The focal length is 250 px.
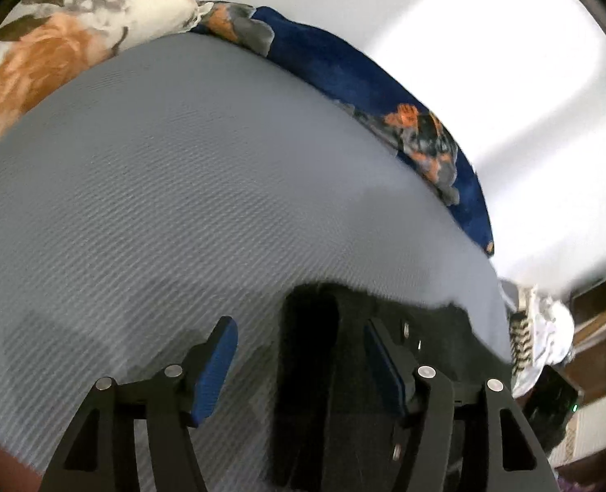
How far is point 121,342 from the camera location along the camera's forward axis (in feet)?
0.345

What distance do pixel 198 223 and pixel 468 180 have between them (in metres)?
0.596

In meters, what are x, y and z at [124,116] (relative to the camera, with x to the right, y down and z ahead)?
(-0.156, -0.117, 0.158)

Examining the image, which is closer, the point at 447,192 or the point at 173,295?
the point at 173,295

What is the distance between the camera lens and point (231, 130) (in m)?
0.228

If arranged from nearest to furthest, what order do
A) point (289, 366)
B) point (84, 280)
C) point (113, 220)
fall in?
point (84, 280) < point (113, 220) < point (289, 366)

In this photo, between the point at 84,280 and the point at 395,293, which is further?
the point at 395,293

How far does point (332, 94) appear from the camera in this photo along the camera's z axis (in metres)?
0.405

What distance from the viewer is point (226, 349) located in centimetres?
9.7

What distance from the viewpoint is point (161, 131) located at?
0.177 m

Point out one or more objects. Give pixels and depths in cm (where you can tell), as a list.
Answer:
- pants [339,408]: 11.9 cm
- sneaker [521,335]

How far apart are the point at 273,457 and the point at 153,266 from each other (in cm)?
14.6

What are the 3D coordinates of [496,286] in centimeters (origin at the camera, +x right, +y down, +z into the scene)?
(65.2, 13.0, 65.9)

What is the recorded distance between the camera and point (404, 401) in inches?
2.46

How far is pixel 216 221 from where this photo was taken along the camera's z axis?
0.177m

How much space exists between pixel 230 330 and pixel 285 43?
1.436 feet

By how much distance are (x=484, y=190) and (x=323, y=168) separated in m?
0.603

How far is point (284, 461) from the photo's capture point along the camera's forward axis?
12.0 cm
